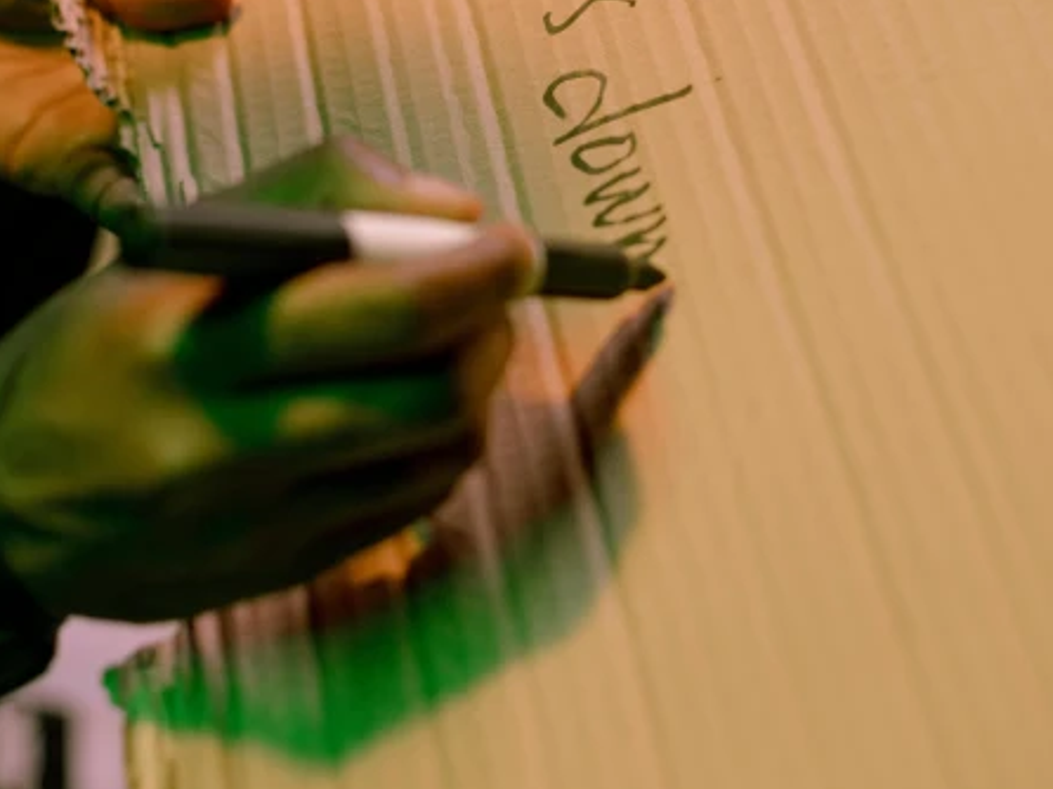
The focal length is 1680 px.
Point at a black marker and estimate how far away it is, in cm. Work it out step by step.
Location: (348, 242)
Edge pixels: (121, 232), (659, 270)
Span in pixels = sqrt((659 - 121)**2 + (270 - 232)**2) = 539 px
Physical span ~ 12.5 cm
Depth = focal length * physical span / span in pixels = 1680 * 12.5 / 539 = 39.0 cm
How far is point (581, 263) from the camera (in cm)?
41.2
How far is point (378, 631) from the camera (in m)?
0.42
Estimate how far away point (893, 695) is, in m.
0.36
